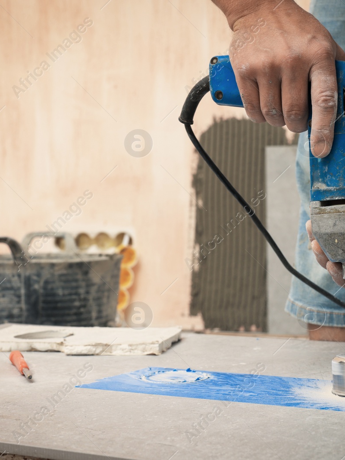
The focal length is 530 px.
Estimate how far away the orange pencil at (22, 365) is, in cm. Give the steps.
Edge pixels: (11, 351), (31, 378)
True size across the view ≈ 5.4 cm
Size in pixels = √((31 - 11)² + (378 - 351)²) = 34 px
Depth = focal length × true size / size in pixels = 530 × 5.4 / 34 = 84.2 cm
